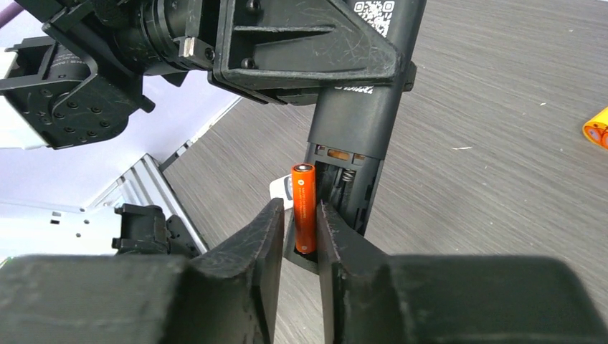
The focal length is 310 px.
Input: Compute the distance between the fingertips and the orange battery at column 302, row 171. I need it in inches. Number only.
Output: 0.9
